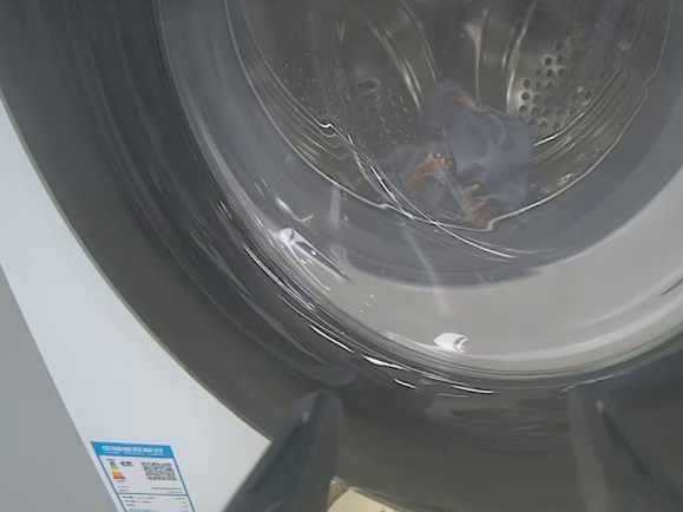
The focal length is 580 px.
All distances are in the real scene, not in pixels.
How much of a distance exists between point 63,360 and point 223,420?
122 millimetres

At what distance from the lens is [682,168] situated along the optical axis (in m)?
0.347

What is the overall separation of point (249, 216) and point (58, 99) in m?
0.111

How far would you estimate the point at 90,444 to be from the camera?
518 millimetres

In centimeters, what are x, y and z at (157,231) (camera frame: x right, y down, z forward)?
(-10.4, -1.3, 36.8)

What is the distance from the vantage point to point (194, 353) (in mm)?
378

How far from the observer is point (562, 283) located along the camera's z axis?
0.399 metres

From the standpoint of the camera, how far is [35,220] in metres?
0.404

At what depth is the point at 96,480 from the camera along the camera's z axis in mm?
631

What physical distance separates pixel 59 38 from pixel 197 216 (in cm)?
11.0

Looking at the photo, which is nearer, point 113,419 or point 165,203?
point 165,203

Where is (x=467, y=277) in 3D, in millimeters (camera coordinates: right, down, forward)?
(92, 16, 409)

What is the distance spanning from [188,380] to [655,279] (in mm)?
358

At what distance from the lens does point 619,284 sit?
388 millimetres

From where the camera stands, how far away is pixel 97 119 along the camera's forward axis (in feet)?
1.129

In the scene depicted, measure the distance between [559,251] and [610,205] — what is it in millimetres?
48

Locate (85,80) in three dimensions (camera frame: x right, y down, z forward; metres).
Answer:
(-0.128, -0.089, 0.334)

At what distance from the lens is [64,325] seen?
1.473 ft

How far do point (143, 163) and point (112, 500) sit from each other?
0.407 meters
